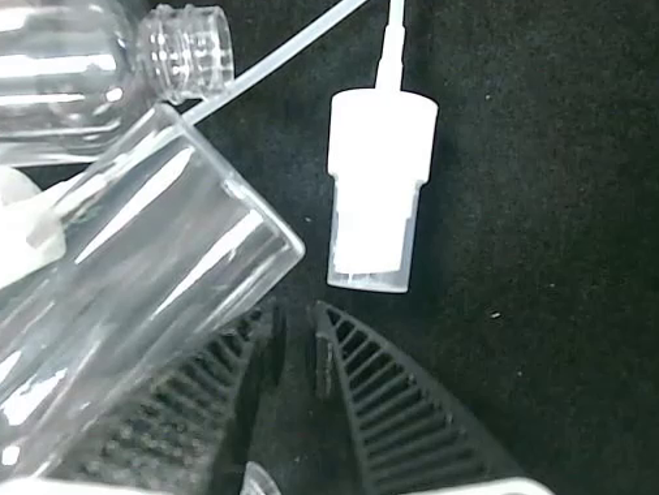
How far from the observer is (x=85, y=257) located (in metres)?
0.150

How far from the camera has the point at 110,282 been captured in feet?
0.493

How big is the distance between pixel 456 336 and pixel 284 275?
46 millimetres

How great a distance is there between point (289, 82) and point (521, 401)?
0.099 meters

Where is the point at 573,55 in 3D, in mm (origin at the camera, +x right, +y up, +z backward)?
(61, 48, -146)

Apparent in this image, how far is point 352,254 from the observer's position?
140 mm

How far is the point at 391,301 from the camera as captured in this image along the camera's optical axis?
0.491 ft

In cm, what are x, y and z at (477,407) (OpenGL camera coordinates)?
(3.6, -3.9, -14.8)

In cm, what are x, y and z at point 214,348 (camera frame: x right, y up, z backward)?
(-2.3, -2.0, -11.7)

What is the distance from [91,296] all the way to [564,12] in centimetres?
13.9

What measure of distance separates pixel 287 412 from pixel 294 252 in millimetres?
41

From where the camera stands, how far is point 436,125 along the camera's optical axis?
14.9 centimetres

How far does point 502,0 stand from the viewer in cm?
14.8

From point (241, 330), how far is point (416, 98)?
0.214 feet

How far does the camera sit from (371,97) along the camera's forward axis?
0.135m

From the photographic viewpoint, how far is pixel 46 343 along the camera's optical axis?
150 millimetres

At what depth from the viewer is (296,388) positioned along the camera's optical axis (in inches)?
5.91
